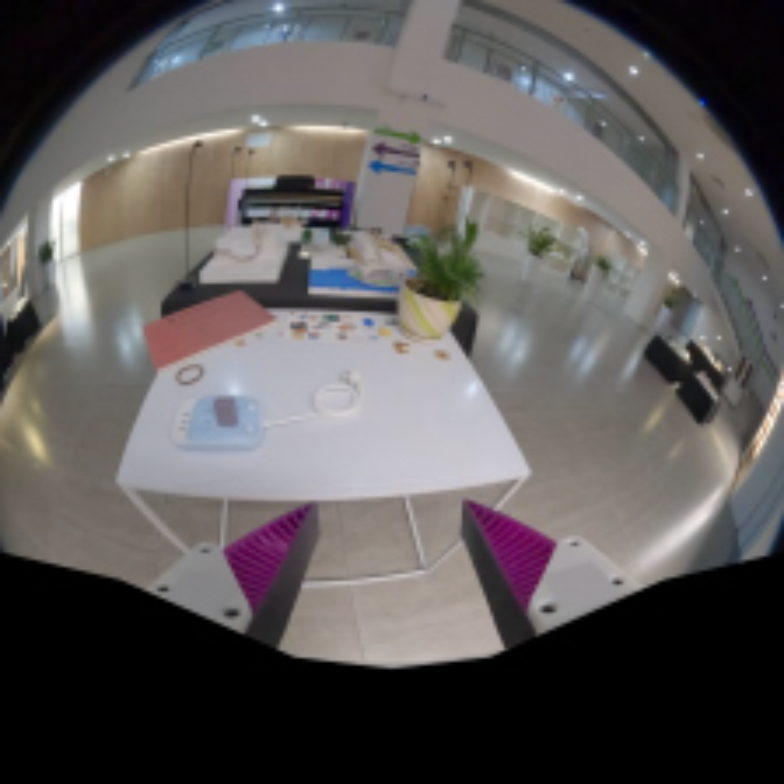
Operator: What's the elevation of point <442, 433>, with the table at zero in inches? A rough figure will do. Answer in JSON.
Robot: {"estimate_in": 0}
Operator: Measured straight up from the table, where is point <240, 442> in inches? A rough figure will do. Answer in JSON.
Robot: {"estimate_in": 1}
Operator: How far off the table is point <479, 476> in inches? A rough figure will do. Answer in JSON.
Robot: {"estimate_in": 0}
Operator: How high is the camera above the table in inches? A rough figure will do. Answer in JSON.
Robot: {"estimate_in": 18}
